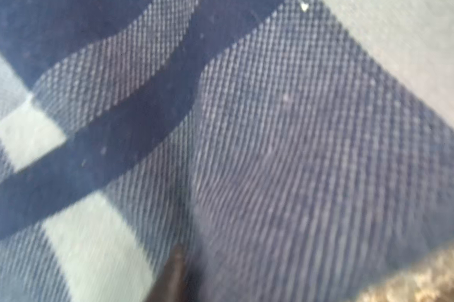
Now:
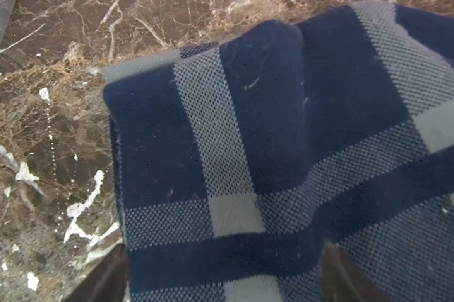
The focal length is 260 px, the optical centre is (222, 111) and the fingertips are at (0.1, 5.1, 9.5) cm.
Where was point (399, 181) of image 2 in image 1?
out of view
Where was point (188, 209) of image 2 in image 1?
out of view
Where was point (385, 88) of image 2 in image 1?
out of view
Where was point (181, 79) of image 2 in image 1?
out of view
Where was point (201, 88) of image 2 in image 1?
out of view
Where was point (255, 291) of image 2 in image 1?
[82, 217]
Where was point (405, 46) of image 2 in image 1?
out of view
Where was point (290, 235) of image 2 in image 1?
[84, 130]
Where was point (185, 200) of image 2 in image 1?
out of view
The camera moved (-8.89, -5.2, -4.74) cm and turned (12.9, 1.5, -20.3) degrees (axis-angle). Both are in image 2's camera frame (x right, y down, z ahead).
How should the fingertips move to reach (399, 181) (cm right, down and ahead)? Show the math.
Match in image 1: out of view, so can't triangulate
Depth by eye ≈ 14.9 cm
Right of the camera ≈ 10.2 cm
Down from the camera ≈ 3.8 cm
Offset = (right, down, depth) - fingertips = (10.2, 3.8, 14.9) - (0.1, 5.1, 9.5) = (10.1, -1.3, 5.4) cm
If I closed now, would that point be between the fingertips? no
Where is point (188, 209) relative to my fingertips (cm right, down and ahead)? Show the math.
Match in image 1: out of view, so can't triangulate
Depth by eye ≈ 15.0 cm
Right of the camera ≈ -1.9 cm
Down from the camera ≈ 5.3 cm
Offset = (right, down, depth) - fingertips = (-1.9, 5.3, 15.0) - (0.1, 5.1, 9.5) = (-2.0, 0.2, 5.5) cm
If I closed now, would that point be between the fingertips? no
